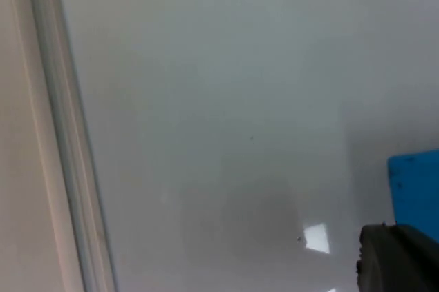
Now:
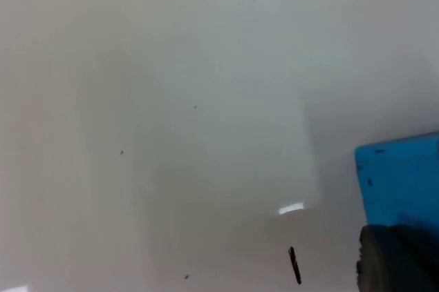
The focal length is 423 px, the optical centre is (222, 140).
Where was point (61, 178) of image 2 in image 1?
[203, 156]
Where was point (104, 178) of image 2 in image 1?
[236, 159]
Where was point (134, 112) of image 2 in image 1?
[260, 108]
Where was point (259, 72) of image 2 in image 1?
[360, 82]
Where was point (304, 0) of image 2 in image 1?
[397, 26]
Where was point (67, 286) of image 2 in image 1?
[205, 242]
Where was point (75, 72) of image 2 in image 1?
[216, 74]
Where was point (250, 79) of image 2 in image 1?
[352, 88]
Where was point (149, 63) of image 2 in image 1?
[273, 70]
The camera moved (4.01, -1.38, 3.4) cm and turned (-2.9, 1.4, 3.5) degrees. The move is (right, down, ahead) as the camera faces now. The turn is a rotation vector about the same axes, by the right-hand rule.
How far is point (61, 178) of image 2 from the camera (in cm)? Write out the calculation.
In image 1: (203, 156)
Lens distortion: small
Without the rotation = (203, 156) rotated by (2.9, -1.4, -3.5) degrees = (193, 136)
Parallax in x = 193 - 61 = 132 px
Pixels from centre = 193 - 222 = -29 px
Depth = (focal length * move right - pixels from centre * move ahead) / parallax = (423 * 4.01 - (-29) * 3.4) / 132 = (1696.23 - (-98.6)) / 132 = 1794.83 / 132 = 13.6 cm
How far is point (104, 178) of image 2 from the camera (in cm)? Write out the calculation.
In image 1: (236, 159)
Lens distortion: small
Without the rotation = (236, 159) rotated by (2.9, -1.4, -3.5) degrees = (226, 137)
Parallax in x = 226 - 104 = 122 px
Pixels from centre = 226 - 222 = 4 px
Depth = (focal length * move right - pixels from centre * move ahead) / parallax = (423 * 4.01 - 4 * 3.4) / 122 = (1696.23 - 13.6) / 122 = 1682.63 / 122 = 13.8 cm
